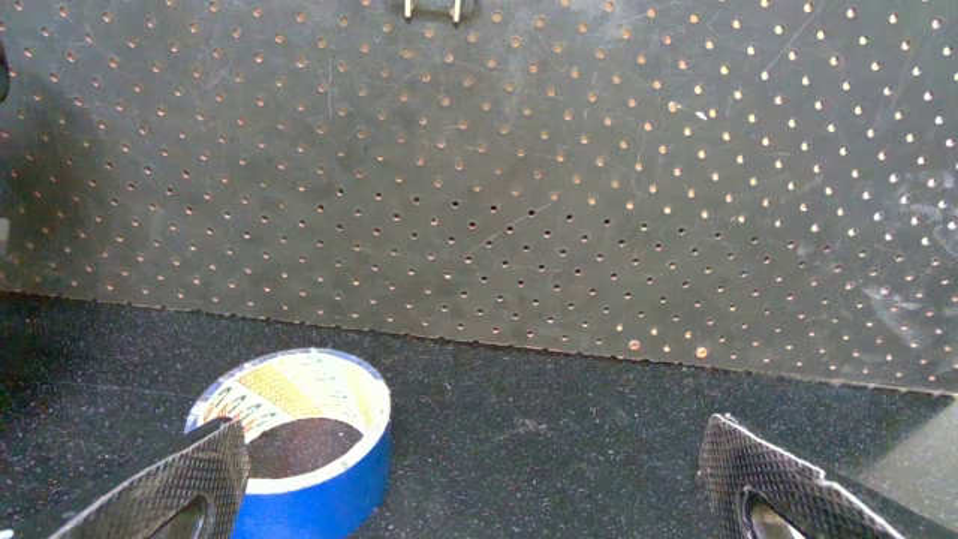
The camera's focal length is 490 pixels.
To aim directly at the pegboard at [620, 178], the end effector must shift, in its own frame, down.
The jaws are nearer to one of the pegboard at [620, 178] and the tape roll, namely the tape roll.
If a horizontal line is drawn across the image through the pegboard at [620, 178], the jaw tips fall below it.
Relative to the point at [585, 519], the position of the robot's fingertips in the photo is higher.
